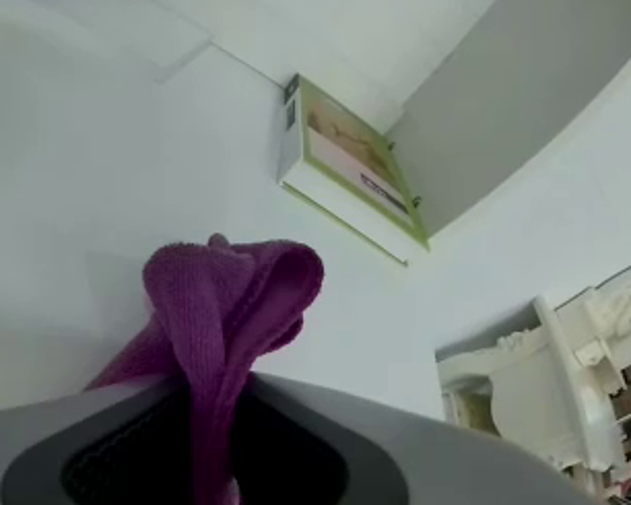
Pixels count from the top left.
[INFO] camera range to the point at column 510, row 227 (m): 0.66
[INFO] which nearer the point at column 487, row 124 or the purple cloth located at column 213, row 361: purple cloth located at column 213, row 361
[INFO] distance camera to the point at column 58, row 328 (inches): 4
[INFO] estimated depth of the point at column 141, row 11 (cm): 25
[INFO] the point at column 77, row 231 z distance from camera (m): 0.11
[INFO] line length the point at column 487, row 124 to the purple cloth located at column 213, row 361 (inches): 13
